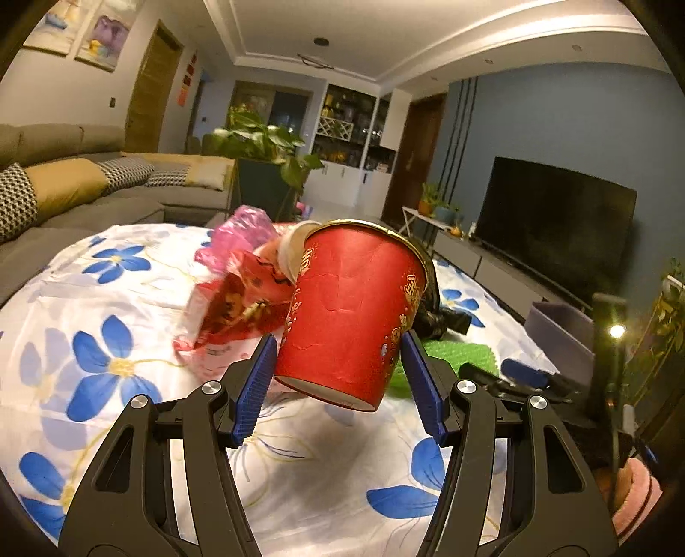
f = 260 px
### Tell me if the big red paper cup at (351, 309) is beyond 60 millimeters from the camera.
Yes.

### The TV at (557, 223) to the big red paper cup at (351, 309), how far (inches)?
Roughly 80.7 inches.

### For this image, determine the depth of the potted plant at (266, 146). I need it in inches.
Roughly 20.3 inches from the viewpoint.

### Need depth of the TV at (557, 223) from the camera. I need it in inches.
Its depth is about 54.6 inches.

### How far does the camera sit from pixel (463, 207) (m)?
Roughly 2.655 meters from the viewpoint.

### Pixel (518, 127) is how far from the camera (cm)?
It's about 181.0 centimeters away.

